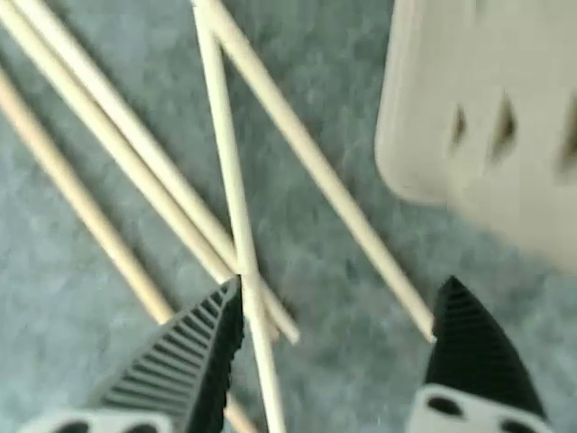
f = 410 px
<question>what depth is the surface at (288, 64) at
A rough figure will do.</question>
<answer>The camera sees the surface at (288, 64) at a depth of 13 centimetres.</answer>
<question>Estimate the distance from the camera to the surface at (198, 218). A rough figure will do.</question>
<answer>The distance between the lens and the surface at (198, 218) is 13 centimetres.</answer>
<question>Which is farther from the spot the photo was taken from, the surface at (395, 347) or the surface at (161, 60)?</question>
<answer>Given the surface at (395, 347) and the surface at (161, 60), the farther one from the lens is the surface at (395, 347).</answer>
<question>what depth is the surface at (4, 32) at
A rough figure will do.</question>
<answer>The photo places the surface at (4, 32) at a depth of 12 centimetres.</answer>
<question>What is the depth value of the surface at (16, 194)? A rough figure will do.</question>
<answer>Along the camera's viewing axis, the surface at (16, 194) is 13 centimetres out.</answer>
<question>What's the distance to the surface at (208, 88) from the camera position? A rough figure will do.</question>
<answer>The surface at (208, 88) sits 12 centimetres from the camera.</answer>
